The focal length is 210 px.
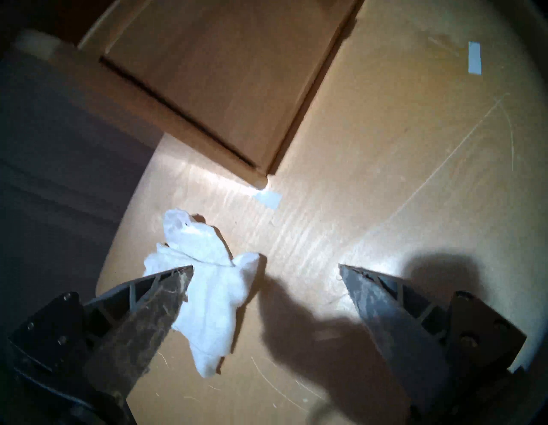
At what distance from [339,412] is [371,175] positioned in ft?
0.52

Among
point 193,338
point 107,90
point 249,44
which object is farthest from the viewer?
point 193,338

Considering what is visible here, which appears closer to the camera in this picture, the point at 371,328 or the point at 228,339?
the point at 371,328

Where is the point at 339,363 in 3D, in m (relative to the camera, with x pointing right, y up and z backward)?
(0.043, -0.095, -0.118)

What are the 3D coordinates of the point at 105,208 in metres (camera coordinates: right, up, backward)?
(-0.692, 0.013, -0.792)

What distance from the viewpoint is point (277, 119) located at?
0.18 meters

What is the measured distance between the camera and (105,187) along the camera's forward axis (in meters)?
0.77

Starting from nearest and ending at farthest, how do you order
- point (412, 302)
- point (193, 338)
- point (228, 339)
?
point (412, 302)
point (228, 339)
point (193, 338)

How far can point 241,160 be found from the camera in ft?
0.58

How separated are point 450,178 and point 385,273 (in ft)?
0.23

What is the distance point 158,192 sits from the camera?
1.122 ft

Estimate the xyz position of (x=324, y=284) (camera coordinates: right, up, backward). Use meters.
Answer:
(0.037, -0.050, -0.141)

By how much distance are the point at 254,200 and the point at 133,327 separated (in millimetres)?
155

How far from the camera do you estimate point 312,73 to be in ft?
0.63

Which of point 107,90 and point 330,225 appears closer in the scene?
point 107,90

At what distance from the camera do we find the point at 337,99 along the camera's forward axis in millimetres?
183

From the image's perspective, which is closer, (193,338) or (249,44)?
(249,44)

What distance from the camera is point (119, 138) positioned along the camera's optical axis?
756 millimetres

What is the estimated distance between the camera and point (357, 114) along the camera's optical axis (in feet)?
0.55

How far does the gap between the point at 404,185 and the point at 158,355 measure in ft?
1.00

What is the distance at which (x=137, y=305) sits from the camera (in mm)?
67

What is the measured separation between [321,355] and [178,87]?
190 mm

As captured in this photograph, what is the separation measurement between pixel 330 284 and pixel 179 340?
0.583ft
